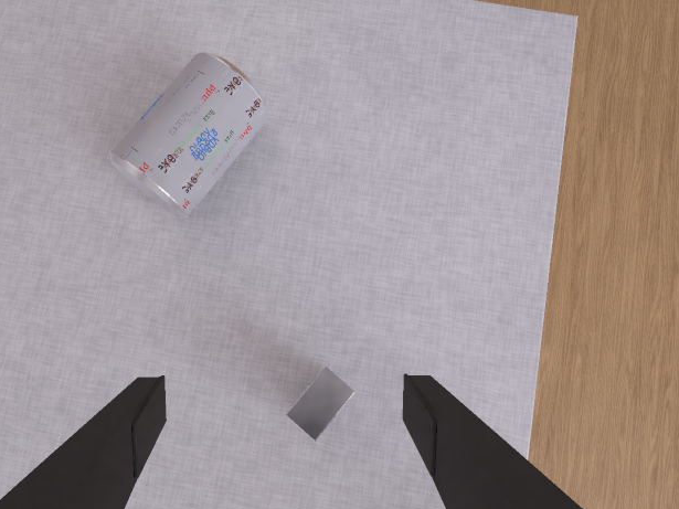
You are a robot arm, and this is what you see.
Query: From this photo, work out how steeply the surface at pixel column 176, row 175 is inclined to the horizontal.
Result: 39 degrees
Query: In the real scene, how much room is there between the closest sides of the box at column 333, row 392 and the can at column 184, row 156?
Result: 15.4 cm
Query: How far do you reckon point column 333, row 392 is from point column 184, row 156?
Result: 19.5 cm
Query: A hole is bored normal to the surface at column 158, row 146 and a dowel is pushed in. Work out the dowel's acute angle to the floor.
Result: 86 degrees
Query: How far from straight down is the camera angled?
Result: 13 degrees
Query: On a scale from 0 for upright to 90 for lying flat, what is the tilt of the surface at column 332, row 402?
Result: 90 degrees
